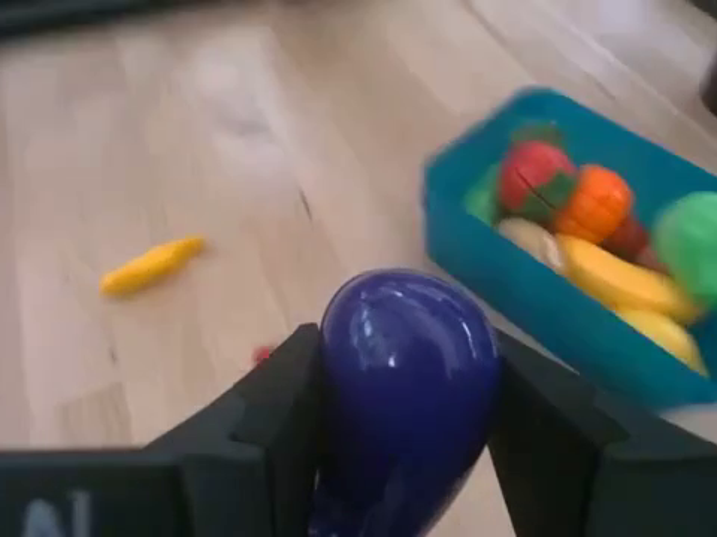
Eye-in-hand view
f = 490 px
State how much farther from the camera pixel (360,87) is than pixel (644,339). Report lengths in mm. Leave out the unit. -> 207
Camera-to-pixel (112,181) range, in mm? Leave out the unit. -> 362
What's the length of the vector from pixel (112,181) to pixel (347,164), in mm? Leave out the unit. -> 175
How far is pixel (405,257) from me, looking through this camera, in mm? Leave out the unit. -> 327
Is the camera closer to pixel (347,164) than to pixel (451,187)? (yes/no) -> no
